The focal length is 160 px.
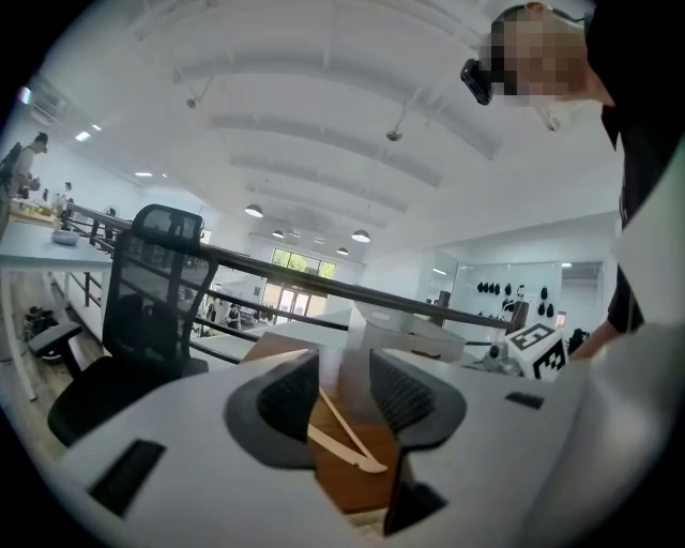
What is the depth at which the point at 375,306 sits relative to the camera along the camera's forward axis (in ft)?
2.116

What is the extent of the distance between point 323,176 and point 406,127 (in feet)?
8.703

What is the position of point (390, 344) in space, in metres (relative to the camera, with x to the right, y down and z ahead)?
(0.087, 0.135, 0.278)

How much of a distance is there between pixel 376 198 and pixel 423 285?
9.137ft

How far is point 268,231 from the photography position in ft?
21.785

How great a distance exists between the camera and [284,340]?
61.2 centimetres

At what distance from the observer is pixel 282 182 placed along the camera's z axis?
4511 mm

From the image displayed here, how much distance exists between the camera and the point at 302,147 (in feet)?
10.267

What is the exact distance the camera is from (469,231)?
87.91 inches

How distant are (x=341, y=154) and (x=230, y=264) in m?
3.616

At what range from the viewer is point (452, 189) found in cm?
281.6

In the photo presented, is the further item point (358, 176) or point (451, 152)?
point (358, 176)

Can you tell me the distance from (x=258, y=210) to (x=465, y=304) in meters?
6.223

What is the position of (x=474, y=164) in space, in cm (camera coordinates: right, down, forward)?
(244.1, -200.1, 215.8)

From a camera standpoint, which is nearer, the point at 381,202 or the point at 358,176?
the point at 358,176

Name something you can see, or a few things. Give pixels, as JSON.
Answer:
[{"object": "hanger", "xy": [348, 429]}]

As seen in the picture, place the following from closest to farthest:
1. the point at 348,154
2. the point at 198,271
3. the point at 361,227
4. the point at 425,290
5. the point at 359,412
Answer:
1. the point at 359,412
2. the point at 198,271
3. the point at 348,154
4. the point at 425,290
5. the point at 361,227

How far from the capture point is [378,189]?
4.158 metres
